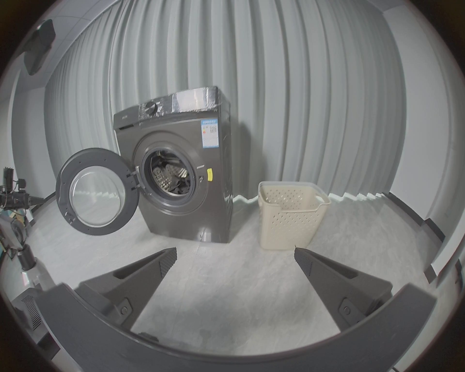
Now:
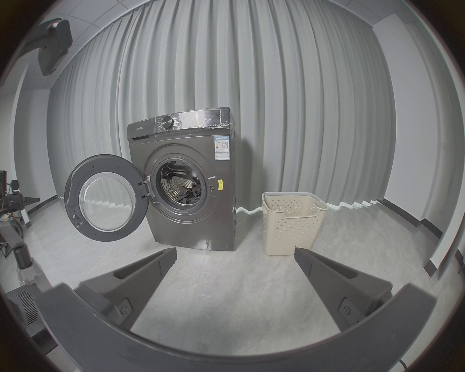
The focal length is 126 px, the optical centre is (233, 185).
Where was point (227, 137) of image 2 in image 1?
[214, 121]
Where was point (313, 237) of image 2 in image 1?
[313, 232]
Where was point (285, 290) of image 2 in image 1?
[278, 288]
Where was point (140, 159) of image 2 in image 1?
[127, 149]
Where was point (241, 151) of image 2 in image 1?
[238, 136]
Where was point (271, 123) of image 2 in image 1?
[271, 106]
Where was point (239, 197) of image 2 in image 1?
[237, 185]
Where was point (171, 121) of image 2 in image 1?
[155, 106]
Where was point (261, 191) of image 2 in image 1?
[259, 179]
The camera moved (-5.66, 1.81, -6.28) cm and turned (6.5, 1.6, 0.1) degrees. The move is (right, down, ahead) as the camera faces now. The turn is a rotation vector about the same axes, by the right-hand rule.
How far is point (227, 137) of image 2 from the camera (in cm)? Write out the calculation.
In image 1: (214, 121)
Lens distortion: too large to triangulate
Estimated depth ~ 53.7 cm
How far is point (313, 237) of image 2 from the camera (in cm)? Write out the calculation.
In image 1: (313, 232)
Lens distortion: too large to triangulate
Estimated depth ~ 66.1 cm
